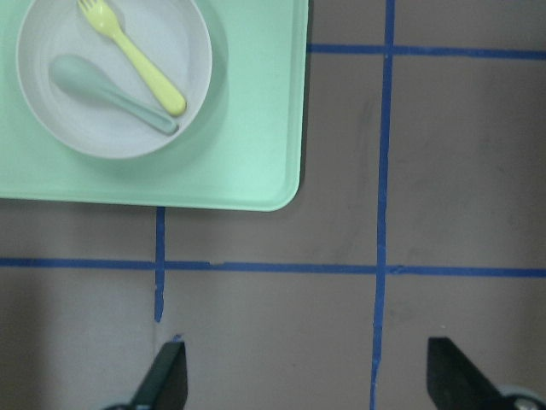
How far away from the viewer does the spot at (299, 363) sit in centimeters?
44.6
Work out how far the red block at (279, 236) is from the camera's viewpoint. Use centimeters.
Not in this picture
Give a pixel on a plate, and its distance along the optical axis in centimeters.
(178, 43), 41.7 centimetres
